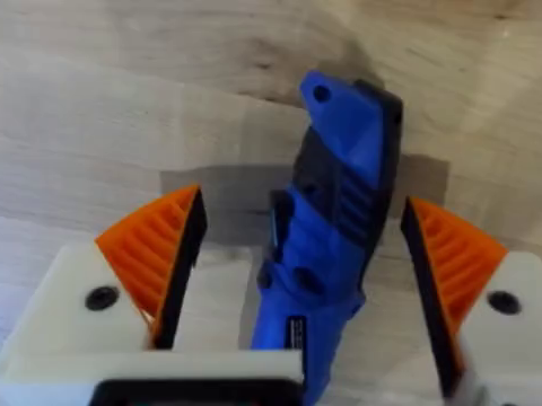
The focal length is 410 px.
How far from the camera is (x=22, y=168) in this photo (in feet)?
0.757

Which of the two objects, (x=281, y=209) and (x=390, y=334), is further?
(x=390, y=334)

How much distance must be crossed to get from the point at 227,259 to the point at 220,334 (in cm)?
5.5

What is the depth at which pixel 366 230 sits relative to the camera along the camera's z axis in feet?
0.619

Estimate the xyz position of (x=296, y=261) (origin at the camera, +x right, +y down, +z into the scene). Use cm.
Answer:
(1.2, 2.7, 19.4)

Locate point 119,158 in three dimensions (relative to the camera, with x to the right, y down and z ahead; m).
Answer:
(-0.080, -0.024, 0.224)

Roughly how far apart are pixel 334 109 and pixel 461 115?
70mm

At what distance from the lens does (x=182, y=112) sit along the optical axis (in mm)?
212

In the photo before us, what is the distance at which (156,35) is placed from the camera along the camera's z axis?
0.199m

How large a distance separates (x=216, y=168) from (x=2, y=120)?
0.111 metres

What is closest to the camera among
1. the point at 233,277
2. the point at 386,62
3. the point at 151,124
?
the point at 386,62

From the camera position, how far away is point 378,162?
0.582ft

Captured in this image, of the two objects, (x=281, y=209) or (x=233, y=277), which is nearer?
(x=281, y=209)

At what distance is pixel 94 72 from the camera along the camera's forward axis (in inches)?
8.18

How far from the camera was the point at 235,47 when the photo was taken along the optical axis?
7.80 inches

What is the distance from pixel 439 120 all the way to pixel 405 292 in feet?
0.341

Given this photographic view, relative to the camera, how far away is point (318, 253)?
0.619 feet

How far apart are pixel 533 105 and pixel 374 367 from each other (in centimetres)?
18.2

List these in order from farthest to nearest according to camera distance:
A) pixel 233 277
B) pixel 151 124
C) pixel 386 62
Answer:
1. pixel 233 277
2. pixel 151 124
3. pixel 386 62

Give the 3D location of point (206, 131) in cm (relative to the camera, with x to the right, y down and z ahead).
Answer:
(-3.3, -3.7, 21.5)

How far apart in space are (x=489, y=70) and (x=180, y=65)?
0.492 feet

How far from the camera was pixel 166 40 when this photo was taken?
199 mm

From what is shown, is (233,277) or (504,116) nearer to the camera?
(504,116)
